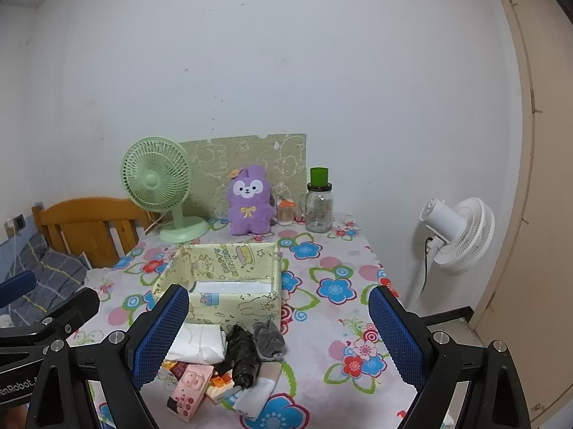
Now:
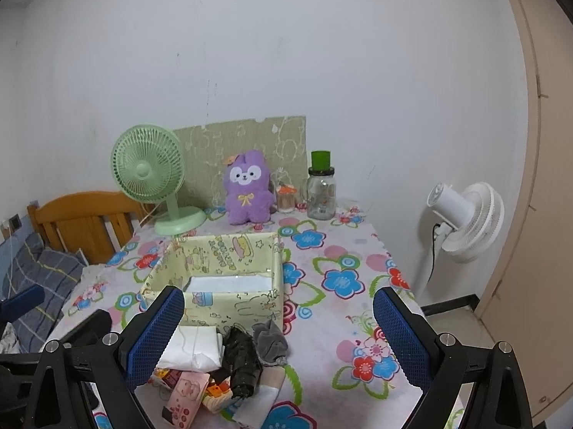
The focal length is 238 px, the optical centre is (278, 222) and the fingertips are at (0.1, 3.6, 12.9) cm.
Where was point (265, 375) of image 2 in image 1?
[263, 368]
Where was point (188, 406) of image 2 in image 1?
[193, 395]
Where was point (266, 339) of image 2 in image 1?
[265, 336]
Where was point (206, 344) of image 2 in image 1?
[211, 339]
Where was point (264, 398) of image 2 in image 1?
[261, 389]
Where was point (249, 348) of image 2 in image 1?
[250, 343]
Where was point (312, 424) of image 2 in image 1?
[305, 414]
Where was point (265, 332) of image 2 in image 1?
[265, 329]
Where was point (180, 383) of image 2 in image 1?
[186, 375]
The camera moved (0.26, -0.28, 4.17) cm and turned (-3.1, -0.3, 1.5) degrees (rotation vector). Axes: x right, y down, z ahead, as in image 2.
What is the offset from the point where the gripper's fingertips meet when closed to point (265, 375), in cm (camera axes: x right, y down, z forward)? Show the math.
In image 1: (263, 368)
Lens distortion: noticeable, but triangulation still works here
Without the rotation = (263, 368) rotated by (3.1, 0.3, -1.5) degrees = (268, 351)
Parallax in y = 351 - 375 = -24 px
Pixels from centre = 351 - 222 = 129 px
Depth = (focal length * move down - pixels from centre * move ahead) / parallax = (238 * (-0.28) - 129 * 4.17) / (-24) = (-66.64 - 537.93) / (-24) = -604.57 / (-24) = 25.2 cm
Right of the camera: about -1.6 cm
Down from the camera: about 19.1 cm
Offset = (right, down, depth) - fingertips = (-1.6, 19.1, 25.2) - (0.1, 3.6, 12.9) = (-1.7, 15.5, 12.3) cm
Between the fingers? no
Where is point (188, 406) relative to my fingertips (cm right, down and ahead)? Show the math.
In image 1: (193, 395)
Lens distortion: too large to triangulate
Depth by eye: about 19.9 cm
Right of the camera: about -10.4 cm
Down from the camera: about 21.5 cm
Offset = (right, down, depth) - fingertips = (-10.4, 21.5, 19.9) - (0.1, 3.6, 12.9) = (-10.5, 17.9, 7.0) cm
Between the fingers? no
